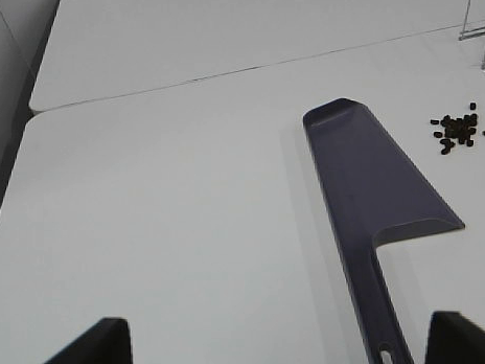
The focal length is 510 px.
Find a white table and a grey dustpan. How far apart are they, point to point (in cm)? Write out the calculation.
White table: at (172, 227), depth ~ 48.9 cm
Grey dustpan: at (378, 187), depth ~ 48.4 cm
Difference across the image ~ 19.8 cm
Depth difference = 48.9 - 48.4 = 0.5 cm
Total distance = sqrt(difference across the image**2 + depth difference**2) = sqrt(19.8**2 + 0.5**2) = 19.8 cm
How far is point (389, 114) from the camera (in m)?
0.556
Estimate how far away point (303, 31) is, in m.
0.689
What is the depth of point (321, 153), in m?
0.524
